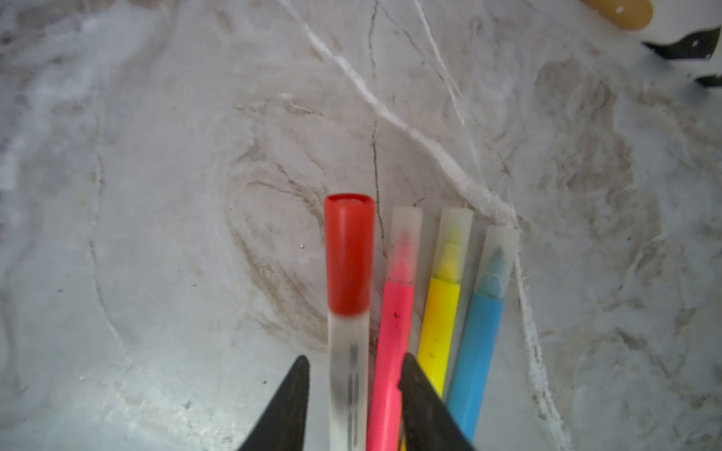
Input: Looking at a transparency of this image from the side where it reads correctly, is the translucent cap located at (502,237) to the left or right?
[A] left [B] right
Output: [B] right
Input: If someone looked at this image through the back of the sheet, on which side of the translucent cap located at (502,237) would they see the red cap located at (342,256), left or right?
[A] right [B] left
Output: [A] right
